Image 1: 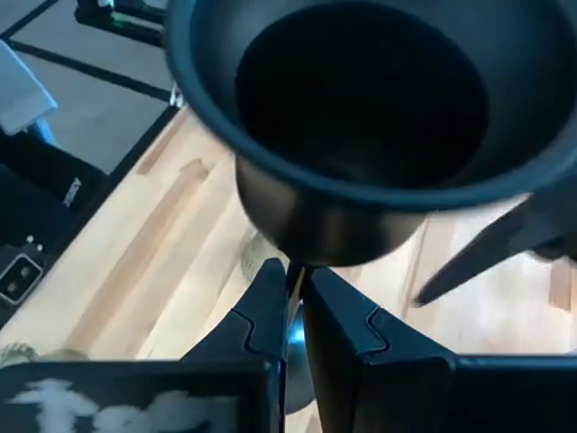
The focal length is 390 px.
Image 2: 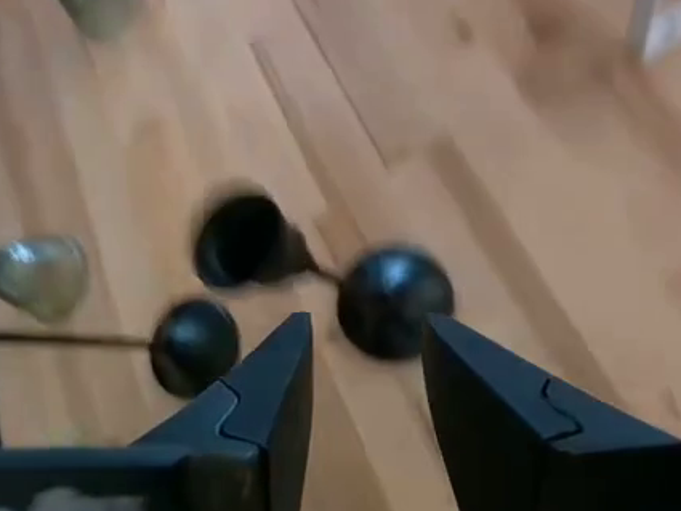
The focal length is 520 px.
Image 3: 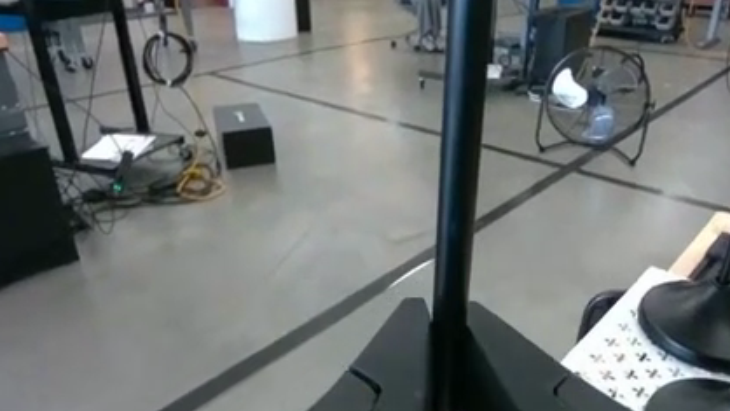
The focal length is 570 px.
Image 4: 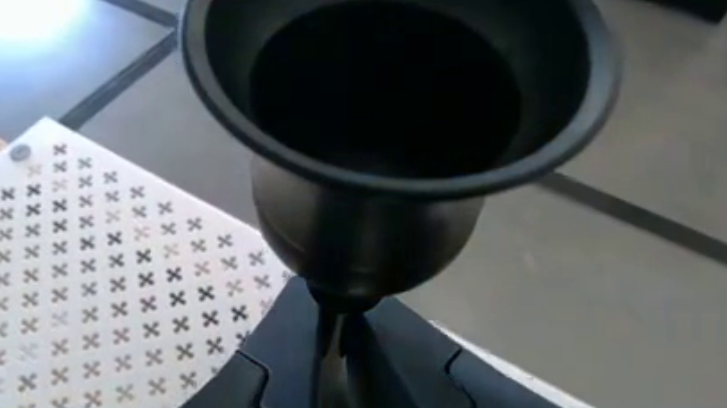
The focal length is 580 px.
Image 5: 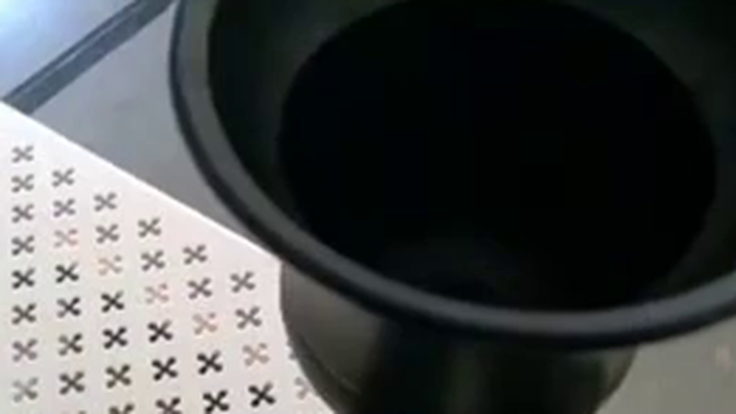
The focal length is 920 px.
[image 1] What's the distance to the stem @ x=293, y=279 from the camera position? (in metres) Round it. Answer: 0.10 m.
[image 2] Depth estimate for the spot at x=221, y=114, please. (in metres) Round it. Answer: 0.38 m.
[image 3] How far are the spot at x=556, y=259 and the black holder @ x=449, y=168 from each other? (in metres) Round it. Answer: 2.29 m.
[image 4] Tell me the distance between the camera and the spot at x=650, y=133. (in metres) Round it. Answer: 1.83 m.
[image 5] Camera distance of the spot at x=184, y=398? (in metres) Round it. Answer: 0.21 m.
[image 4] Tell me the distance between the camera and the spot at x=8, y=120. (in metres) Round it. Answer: 1.57 m.
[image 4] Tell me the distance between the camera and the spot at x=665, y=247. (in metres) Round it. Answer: 1.56 m.
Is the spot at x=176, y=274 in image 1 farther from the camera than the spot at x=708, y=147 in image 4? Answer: No.
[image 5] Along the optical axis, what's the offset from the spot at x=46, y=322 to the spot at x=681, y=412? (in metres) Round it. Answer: 1.10 m.
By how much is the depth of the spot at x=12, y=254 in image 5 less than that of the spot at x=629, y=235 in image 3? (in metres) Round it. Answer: 2.15 m.
